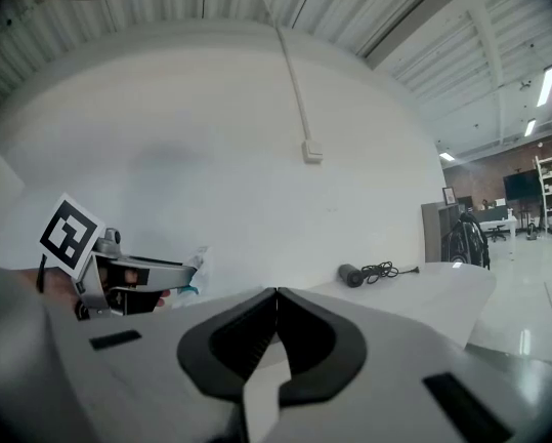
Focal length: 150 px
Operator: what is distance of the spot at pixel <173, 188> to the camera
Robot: 47.8 centimeters
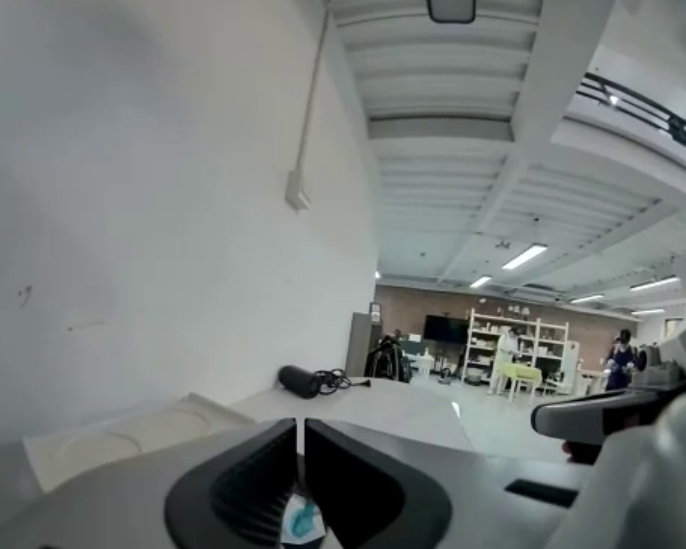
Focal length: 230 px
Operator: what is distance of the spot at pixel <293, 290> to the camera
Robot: 67.5 centimeters
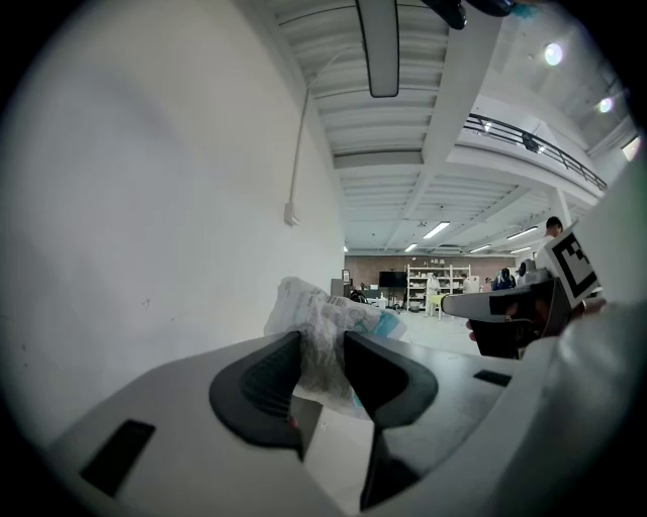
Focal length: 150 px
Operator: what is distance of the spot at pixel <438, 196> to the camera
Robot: 217.4 centimeters
